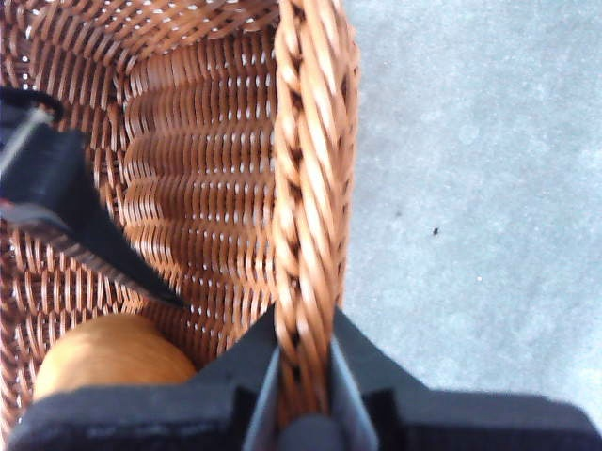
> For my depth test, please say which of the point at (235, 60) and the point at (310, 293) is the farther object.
The point at (235, 60).
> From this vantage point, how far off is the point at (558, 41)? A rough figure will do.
23 centimeters.
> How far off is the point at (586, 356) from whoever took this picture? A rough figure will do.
21 centimeters.
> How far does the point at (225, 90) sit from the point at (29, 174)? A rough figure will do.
9 centimeters.
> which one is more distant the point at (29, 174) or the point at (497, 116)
The point at (497, 116).
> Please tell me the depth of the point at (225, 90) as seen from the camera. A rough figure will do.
20 centimeters.
